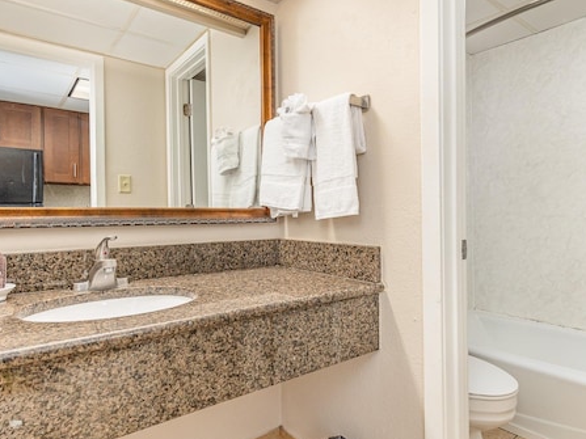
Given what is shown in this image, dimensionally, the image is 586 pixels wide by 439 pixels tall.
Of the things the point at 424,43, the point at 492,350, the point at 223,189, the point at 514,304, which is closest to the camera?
the point at 424,43

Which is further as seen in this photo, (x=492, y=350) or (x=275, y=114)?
(x=492, y=350)

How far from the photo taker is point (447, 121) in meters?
1.03

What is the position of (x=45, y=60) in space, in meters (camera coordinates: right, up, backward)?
(-0.77, 0.50, -1.21)

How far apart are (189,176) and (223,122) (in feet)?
0.91

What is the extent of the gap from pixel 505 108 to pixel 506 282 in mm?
1129

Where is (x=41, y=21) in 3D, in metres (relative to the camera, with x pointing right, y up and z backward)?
(-0.78, 0.62, -1.20)

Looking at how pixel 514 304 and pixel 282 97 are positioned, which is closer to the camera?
pixel 282 97

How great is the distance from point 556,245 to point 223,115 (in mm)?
2014

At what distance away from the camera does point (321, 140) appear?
4.20 ft

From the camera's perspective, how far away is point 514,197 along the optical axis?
232 centimetres

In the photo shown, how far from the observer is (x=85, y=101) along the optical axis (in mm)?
1281

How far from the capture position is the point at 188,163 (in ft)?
4.83

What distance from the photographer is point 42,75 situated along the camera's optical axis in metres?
1.20

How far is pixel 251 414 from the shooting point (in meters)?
1.57

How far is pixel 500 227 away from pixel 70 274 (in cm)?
238

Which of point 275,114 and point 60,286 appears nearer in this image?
point 60,286

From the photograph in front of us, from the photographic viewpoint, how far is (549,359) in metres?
2.11

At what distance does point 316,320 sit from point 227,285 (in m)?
0.34

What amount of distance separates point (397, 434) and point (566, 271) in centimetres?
161

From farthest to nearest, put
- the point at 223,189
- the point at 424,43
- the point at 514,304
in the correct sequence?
the point at 514,304
the point at 223,189
the point at 424,43

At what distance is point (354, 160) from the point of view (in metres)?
1.19

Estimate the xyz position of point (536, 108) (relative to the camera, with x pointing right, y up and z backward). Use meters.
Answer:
(1.48, 0.68, -2.21)
